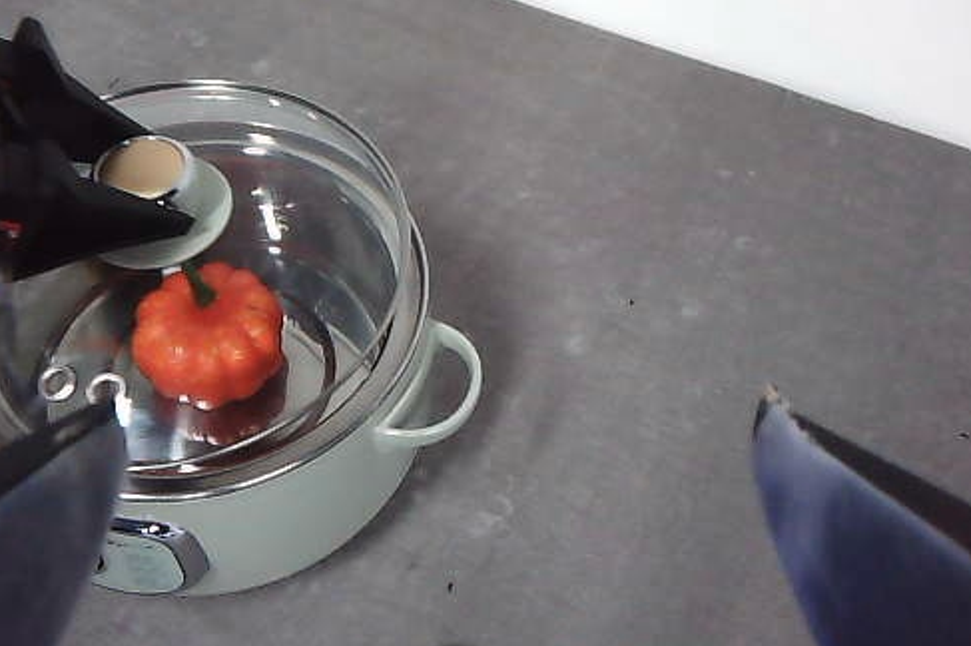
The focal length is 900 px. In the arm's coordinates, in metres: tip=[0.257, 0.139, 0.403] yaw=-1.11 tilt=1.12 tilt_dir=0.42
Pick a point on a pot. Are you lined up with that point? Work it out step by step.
Pot: pixel (329, 513)
Where the gripper would land if lowered straight down: below the image
Gap right in the image ≈ -0.025 m
Gap up in the image ≈ 0.135 m
Image right, in the arm's axes = (cos(yaw), sin(yaw)) = (cos(-1.11), sin(-1.11)) = (0.445, -0.896)
Image up, in the arm's axes = (-sin(yaw), cos(yaw)) = (0.896, 0.445)
Move = gap right * image right + gap up * image up = -0.025 * (0.445, -0.896) + 0.135 * (0.896, 0.445) = (0.110, 0.082) m
Target = tip + move = (0.257, 0.139) + (0.110, 0.082) = (0.367, 0.221) m
Distance to move = sqrt(0.110^2 + 0.082^2) = 0.137 m
Lined up (within 0.02 m)? 0.137 >= 0.02, so no
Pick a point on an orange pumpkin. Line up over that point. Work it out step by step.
Orange pumpkin: pixel (208, 333)
Where the gripper would land if lowered straight down: below the image
Gap right in the image ≈ -0.098 m
Gap up in the image ≈ 0.217 m
Image right, in the arm's axes = (cos(yaw), sin(yaw)) = (cos(-1.11), sin(-1.11)) = (0.445, -0.896)
Image up, in the arm's axes = (-sin(yaw), cos(yaw)) = (0.896, 0.445)
Move = gap right * image right + gap up * image up = -0.098 * (0.445, -0.896) + 0.217 * (0.896, 0.445) = (0.151, 0.184) m
Target = tip + move = (0.257, 0.139) + (0.151, 0.184) = (0.408, 0.323) m
Distance to move = sqrt(0.151^2 + 0.184^2) = 0.238 m
Lined up to begin with (within 0.02 m)? 0.238 >= 0.02, so no
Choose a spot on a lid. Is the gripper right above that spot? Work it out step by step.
Lid: pixel (310, 200)
Where the gripper would land if lowered straight down: below the image
Gap right in the image ≈ -0.053 m
Gap up in the image ≈ 0.300 m
Image right, in the arm's axes = (cos(yaw), sin(yaw)) = (cos(-1.11), sin(-1.11)) = (0.445, -0.896)
Image up, in the arm's axes = (-sin(yaw), cos(yaw)) = (0.896, 0.445)
Move = gap right * image right + gap up * image up = -0.053 * (0.445, -0.896) + 0.300 * (0.896, 0.445) = (0.245, 0.181) m
Target = tip + move = (0.257, 0.139) + (0.245, 0.181) = (0.502, 0.320) m
Distance to move = sqrt(0.245^2 + 0.181^2) = 0.305 m
Lined up (within 0.02 m)? 0.305 >= 0.02, so no
